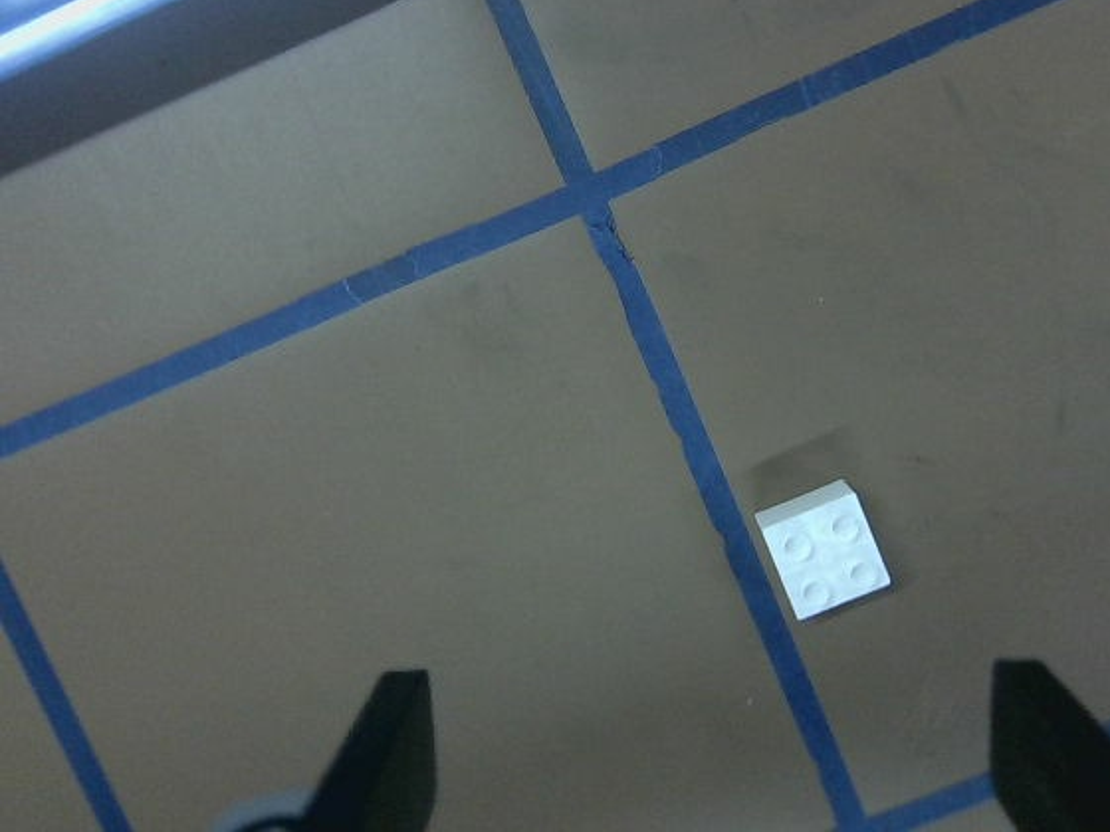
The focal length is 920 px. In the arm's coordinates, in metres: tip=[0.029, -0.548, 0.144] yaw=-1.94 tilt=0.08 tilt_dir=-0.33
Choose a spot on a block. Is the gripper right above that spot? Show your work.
Block: at (817, 533)
Spot straight below the gripper: (677, 513)
Error right in the image ~ 0.043 m
Error up in the image ~ -0.004 m
Image right, in the arm's axes = (cos(yaw), sin(yaw)) = (cos(-1.94), sin(-1.94)) = (-0.361, -0.933)
Image up, in the arm's axes = (-sin(yaw), cos(yaw)) = (0.933, -0.361)
Move = error right * image right + error up * image up = 0.043 * (-0.361, -0.933) + (-0.004) * (0.933, -0.361) = (-0.019, -0.039) m
New position = tip + move = (0.029, -0.548) + (-0.019, -0.039) = (0.010, -0.587) m
Distance to move = sqrt((-0.019)**2 + (-0.039)**2) = 0.043 m
Lined up (within 0.02 m)? 0.043 >= 0.02, so no
